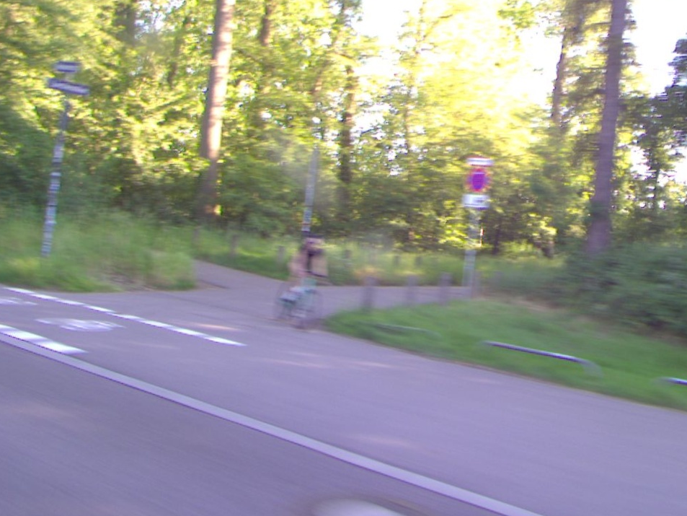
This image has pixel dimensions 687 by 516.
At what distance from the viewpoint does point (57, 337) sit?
356 inches

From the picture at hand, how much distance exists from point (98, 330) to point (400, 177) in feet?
77.1

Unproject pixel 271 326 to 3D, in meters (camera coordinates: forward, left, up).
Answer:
(12.46, 1.17, -1.11)

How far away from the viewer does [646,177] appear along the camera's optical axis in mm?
21222

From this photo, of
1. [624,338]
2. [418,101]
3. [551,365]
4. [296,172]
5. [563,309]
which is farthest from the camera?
[418,101]

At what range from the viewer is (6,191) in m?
17.5

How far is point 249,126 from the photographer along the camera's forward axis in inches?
1144

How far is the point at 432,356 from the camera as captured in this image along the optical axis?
10.8 m

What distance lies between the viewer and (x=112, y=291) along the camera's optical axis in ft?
47.6

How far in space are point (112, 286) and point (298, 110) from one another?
610 inches

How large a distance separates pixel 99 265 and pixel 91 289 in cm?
143

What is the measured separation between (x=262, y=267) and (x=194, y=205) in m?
7.06

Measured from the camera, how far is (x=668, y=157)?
1912cm

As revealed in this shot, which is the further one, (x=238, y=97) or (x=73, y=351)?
(x=238, y=97)

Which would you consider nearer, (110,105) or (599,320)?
(599,320)

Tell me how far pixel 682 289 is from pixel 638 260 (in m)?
1.62

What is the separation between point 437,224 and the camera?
3598 centimetres

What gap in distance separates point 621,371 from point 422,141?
22.7 metres

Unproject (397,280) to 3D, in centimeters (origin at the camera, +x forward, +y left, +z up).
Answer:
(2191, -171, -66)

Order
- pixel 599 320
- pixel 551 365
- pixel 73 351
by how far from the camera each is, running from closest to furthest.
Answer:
pixel 73 351, pixel 551 365, pixel 599 320

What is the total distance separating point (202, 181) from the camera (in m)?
26.2

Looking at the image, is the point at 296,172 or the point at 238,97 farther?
the point at 238,97

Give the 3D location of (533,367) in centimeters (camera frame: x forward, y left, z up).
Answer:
(999, -274, -152)
